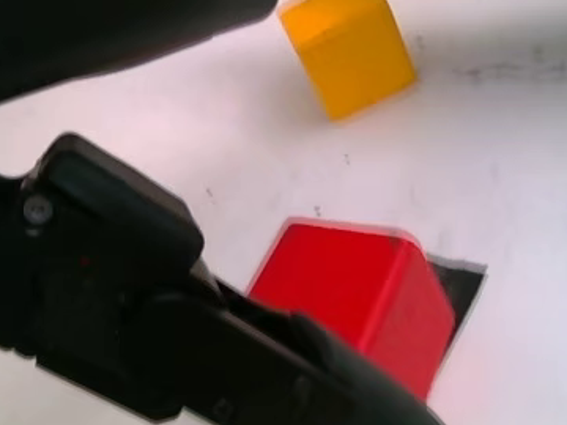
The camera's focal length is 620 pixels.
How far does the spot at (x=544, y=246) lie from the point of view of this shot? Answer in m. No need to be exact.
0.23m

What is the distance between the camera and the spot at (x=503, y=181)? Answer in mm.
254mm

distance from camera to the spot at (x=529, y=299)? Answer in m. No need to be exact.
0.22m

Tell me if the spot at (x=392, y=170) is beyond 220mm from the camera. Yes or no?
Yes

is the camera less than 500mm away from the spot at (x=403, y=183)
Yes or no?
Yes

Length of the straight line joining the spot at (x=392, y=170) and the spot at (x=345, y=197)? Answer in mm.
24mm

